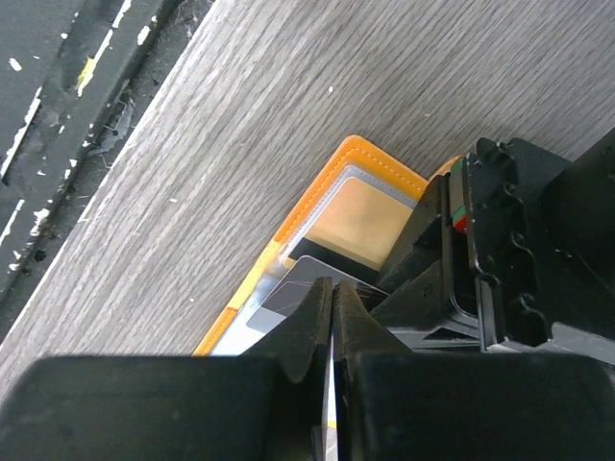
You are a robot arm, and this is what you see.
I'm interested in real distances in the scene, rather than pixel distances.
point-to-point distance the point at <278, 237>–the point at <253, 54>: 7.5 cm.
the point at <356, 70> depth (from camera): 14.9 cm.
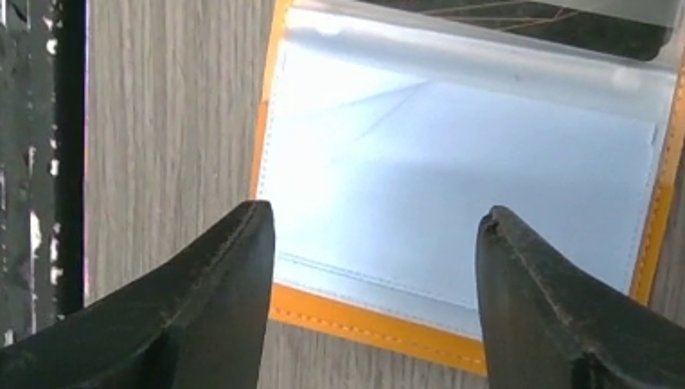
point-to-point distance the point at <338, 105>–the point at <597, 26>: 6.4 cm.
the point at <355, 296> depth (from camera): 19.9 cm.
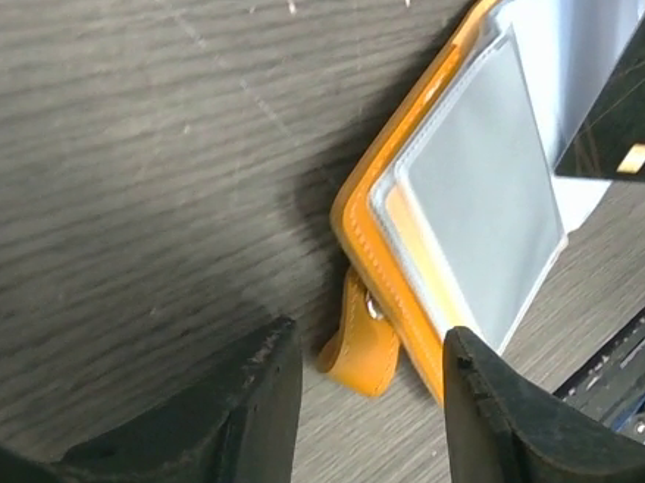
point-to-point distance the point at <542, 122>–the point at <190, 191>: 11.2 cm.
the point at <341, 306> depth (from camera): 16.2 cm.
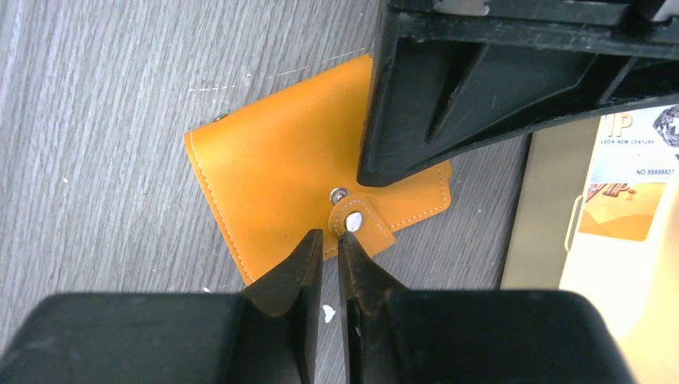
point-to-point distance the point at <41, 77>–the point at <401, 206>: 15.9 cm.
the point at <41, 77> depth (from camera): 13.8 cm.
